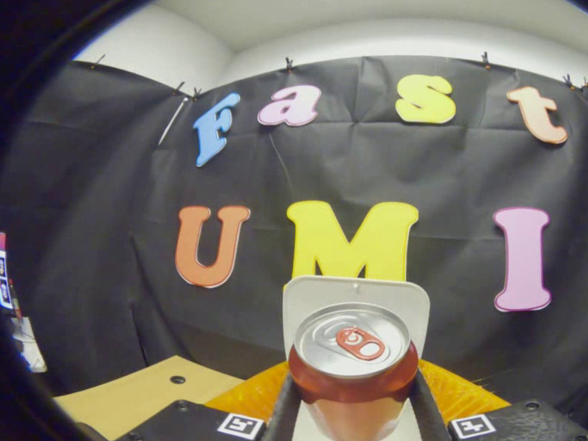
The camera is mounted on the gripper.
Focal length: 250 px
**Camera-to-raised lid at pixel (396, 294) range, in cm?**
26.5

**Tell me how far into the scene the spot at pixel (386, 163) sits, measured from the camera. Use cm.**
63.0

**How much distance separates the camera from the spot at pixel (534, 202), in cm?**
40.7

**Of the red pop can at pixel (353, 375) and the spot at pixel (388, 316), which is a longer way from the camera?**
spot at pixel (388, 316)

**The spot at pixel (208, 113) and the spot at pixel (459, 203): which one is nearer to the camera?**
spot at pixel (459, 203)

